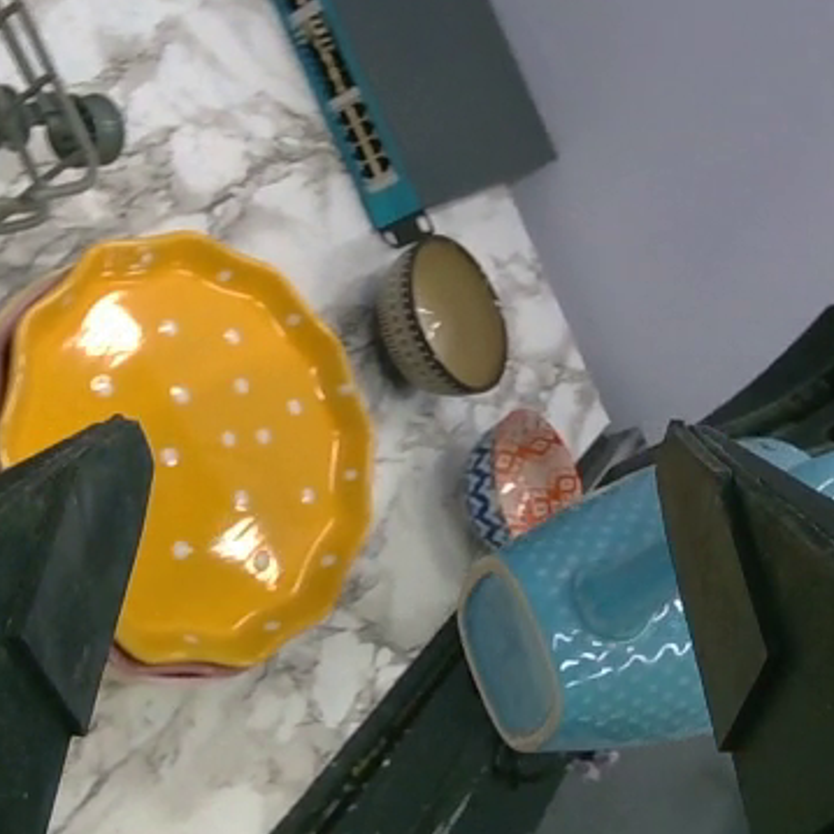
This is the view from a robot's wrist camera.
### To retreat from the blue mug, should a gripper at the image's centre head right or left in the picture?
left

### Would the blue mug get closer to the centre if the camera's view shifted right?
yes

